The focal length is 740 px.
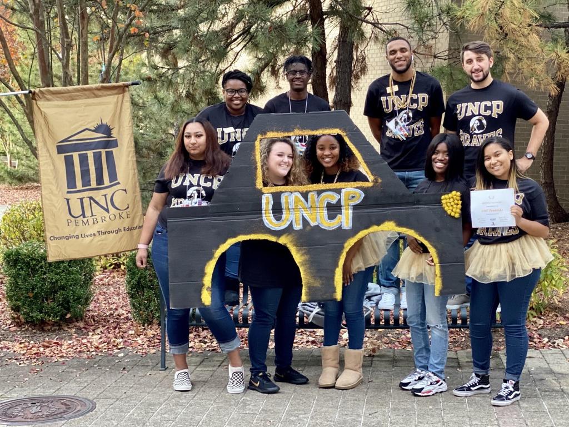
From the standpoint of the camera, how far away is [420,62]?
9.91 meters

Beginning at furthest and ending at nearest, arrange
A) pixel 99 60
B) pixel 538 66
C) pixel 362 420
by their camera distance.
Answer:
pixel 99 60, pixel 538 66, pixel 362 420

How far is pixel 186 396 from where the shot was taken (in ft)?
15.8

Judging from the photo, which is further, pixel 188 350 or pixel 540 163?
pixel 540 163

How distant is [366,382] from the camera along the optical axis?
501cm

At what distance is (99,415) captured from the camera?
450 cm

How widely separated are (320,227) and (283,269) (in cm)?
41

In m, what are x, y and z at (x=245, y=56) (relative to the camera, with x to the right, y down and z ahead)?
(-0.62, -2.49, 11.71)

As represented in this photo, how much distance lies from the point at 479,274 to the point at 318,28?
468 centimetres

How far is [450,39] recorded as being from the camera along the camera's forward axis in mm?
10141

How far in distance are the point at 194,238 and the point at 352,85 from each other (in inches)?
261

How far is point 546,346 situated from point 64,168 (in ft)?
13.0

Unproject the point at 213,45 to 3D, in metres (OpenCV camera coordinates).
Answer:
(-0.84, -2.00, 8.79)

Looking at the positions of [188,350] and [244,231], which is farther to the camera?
[188,350]

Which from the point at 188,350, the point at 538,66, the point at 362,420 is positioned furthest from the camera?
the point at 538,66

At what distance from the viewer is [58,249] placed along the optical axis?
545cm

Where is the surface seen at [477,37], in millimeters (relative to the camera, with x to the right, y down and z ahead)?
(3021, -2759, 11562)

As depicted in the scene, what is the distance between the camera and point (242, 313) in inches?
215

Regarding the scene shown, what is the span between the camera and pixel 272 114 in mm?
4512

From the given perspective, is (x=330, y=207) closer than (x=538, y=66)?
Yes

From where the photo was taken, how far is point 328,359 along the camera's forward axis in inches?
194

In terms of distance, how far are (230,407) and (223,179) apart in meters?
1.41

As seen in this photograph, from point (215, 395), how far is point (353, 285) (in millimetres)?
1154
